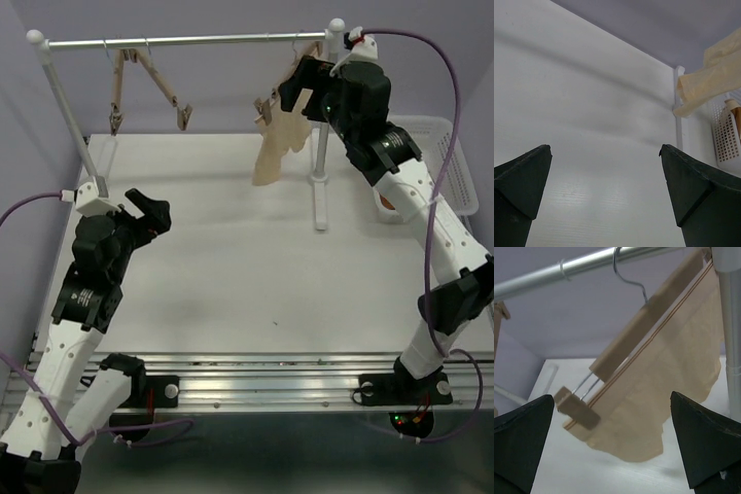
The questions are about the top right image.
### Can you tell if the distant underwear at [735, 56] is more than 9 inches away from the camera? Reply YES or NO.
YES

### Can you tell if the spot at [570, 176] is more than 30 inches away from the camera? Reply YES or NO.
NO

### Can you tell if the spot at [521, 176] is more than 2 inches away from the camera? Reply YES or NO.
YES

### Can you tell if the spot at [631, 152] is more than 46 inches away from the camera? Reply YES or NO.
NO

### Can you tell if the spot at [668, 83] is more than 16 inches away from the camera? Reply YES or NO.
YES

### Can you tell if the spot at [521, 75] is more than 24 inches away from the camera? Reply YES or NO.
NO

